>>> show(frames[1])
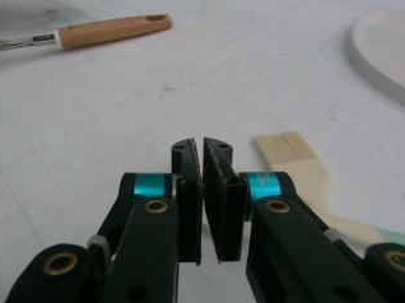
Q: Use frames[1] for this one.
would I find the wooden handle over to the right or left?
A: left
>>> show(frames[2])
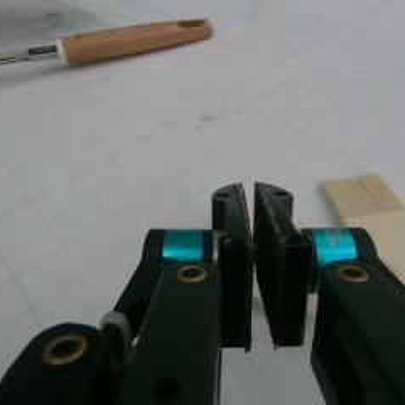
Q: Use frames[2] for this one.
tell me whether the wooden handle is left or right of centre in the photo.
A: left
